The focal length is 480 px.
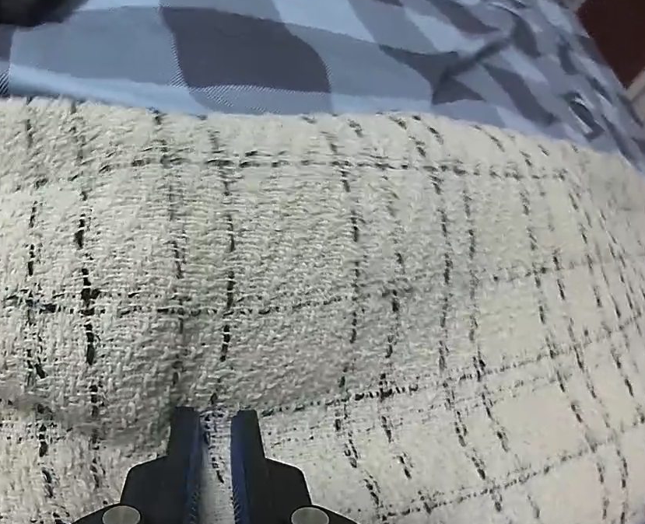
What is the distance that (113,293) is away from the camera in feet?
0.32

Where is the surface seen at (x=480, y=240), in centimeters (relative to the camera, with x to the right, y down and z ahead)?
(5.3, -0.8, 15.5)

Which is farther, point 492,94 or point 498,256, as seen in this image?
point 492,94

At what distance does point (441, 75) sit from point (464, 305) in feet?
0.70

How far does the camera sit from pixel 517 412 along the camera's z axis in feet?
0.48

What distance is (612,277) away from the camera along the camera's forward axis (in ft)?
0.64

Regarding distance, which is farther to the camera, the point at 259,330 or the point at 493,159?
the point at 493,159

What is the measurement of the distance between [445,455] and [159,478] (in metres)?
0.08

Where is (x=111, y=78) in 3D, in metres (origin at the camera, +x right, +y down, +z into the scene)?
(-0.079, -0.074, 0.165)

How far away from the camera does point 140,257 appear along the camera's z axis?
0.10 metres

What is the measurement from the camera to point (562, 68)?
54.6 centimetres

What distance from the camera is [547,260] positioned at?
17.3cm

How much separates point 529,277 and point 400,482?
0.09 metres

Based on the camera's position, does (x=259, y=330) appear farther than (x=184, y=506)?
Yes

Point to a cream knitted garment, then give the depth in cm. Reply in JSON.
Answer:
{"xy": [285, 255], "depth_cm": 11.9}

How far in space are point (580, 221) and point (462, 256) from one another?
90mm

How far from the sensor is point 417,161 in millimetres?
150

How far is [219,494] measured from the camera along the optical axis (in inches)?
3.85

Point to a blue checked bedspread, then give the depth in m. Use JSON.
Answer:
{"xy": [208, 21], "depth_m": 0.218}
